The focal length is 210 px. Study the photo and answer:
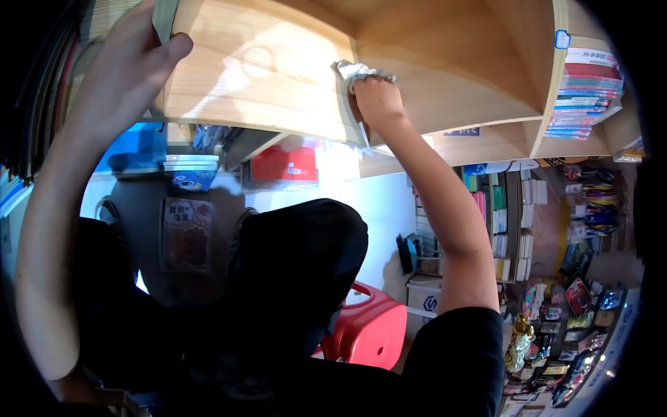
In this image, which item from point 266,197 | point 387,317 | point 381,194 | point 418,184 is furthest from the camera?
point 381,194

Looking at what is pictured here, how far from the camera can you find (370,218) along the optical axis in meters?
1.259

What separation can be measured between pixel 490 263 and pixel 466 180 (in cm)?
124.4

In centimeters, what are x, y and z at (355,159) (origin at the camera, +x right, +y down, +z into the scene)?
(17.3, -29.2, 118.8)

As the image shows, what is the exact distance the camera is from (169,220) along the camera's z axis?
0.475m

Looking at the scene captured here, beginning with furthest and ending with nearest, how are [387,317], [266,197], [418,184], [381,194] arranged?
[381,194] → [266,197] → [387,317] → [418,184]

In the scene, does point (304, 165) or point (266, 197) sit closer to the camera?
point (304, 165)

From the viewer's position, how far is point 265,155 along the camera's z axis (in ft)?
1.779

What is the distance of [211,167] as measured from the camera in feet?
1.537

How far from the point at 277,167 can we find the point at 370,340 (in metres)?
0.527

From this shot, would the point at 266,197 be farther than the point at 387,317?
Yes

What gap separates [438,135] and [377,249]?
2.612ft

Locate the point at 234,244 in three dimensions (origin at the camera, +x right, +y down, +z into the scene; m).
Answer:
(-0.293, 0.108, 0.649)

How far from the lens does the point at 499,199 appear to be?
1080 millimetres

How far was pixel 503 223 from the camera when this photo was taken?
106.9cm

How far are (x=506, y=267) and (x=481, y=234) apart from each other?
123.7cm

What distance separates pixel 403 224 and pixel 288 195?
94.3 cm

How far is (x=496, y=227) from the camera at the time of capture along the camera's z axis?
1.096m

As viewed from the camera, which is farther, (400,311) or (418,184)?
(400,311)

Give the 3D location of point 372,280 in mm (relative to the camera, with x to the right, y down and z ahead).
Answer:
(288, 420, 1218)

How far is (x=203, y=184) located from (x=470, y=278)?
0.663 meters

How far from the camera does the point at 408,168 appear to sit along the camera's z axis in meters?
0.312

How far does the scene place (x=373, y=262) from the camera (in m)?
1.246
